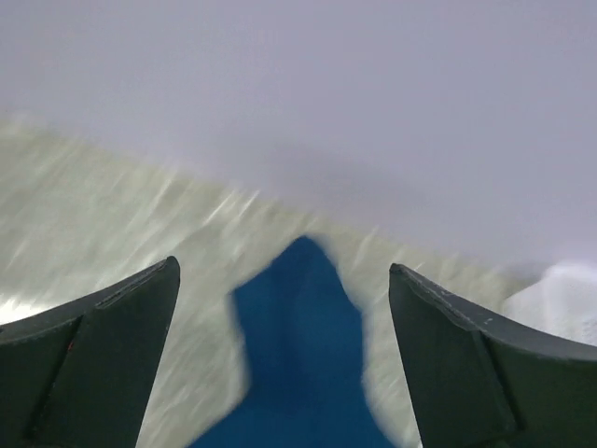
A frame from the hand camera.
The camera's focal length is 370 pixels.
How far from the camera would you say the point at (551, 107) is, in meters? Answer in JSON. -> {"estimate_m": 0.262}
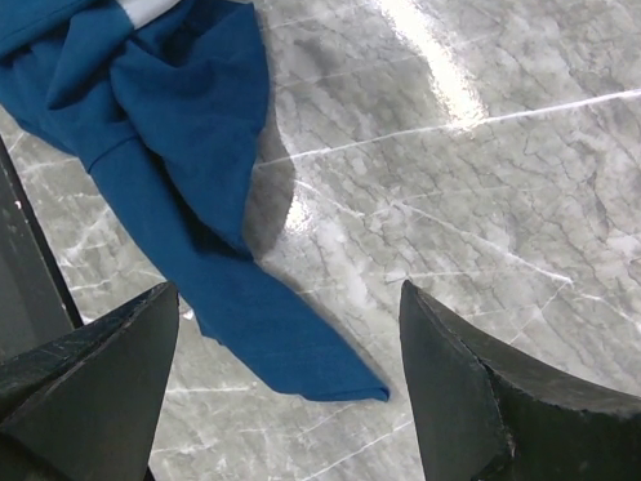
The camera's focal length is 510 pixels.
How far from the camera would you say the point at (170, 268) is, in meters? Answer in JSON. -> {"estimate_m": 0.260}
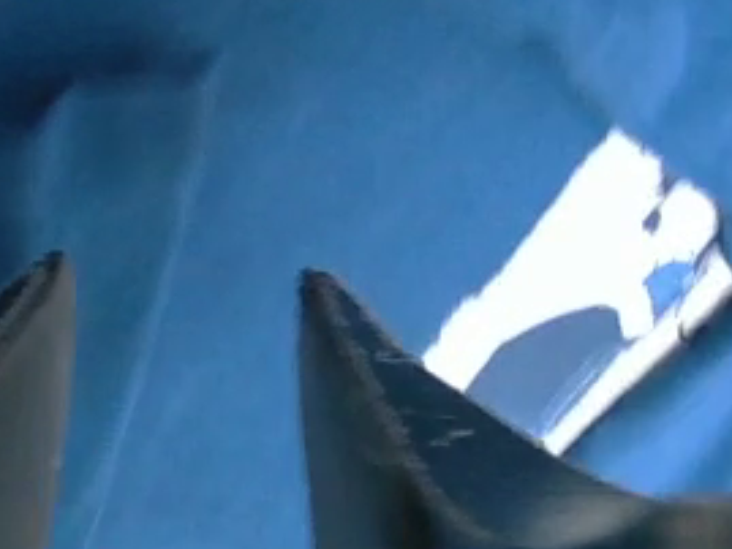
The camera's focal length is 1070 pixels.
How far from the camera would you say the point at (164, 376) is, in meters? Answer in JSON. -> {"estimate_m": 0.208}
